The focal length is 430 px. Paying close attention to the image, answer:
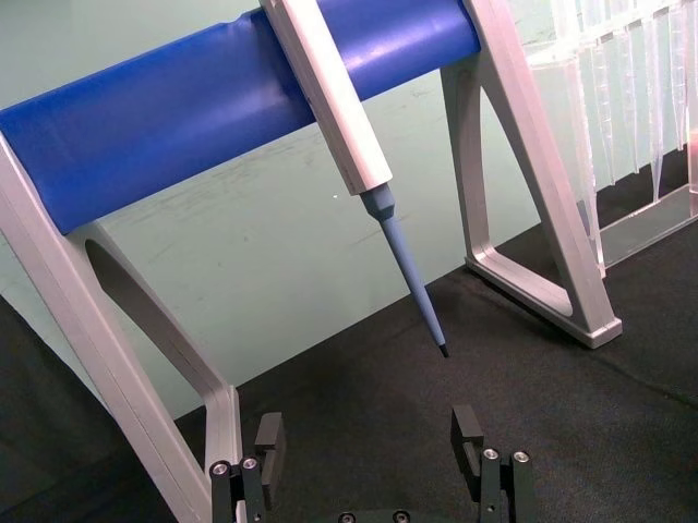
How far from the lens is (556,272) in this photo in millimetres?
385

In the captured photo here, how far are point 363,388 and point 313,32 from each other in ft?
0.835

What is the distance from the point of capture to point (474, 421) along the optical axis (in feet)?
0.526

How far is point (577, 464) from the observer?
0.746 feet

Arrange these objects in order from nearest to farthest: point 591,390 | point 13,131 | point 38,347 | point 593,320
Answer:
point 13,131
point 591,390
point 593,320
point 38,347

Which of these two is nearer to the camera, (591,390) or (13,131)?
(13,131)

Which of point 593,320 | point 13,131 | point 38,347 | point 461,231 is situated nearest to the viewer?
point 13,131

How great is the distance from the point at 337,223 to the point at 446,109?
38.8cm

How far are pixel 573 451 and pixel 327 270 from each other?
519 mm

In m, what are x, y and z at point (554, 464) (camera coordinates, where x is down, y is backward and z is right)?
(0.114, -0.232, 0.111)

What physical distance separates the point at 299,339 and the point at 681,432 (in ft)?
1.914

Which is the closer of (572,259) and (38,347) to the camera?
(572,259)

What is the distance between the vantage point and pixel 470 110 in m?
0.328

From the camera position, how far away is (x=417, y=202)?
29.33 inches

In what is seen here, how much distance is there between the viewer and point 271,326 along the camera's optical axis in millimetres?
718

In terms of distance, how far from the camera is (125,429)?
0.233 m

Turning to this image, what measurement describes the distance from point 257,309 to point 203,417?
32.6cm

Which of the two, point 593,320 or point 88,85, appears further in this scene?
point 593,320

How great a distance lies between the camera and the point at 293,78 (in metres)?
0.239

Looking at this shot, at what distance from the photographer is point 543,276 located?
1.268ft

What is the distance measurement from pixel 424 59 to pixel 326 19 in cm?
6.0

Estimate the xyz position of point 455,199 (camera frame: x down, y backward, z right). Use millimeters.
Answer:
(-99, -770, 187)

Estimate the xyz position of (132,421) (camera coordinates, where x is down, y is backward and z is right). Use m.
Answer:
(0.091, -0.233, -0.119)
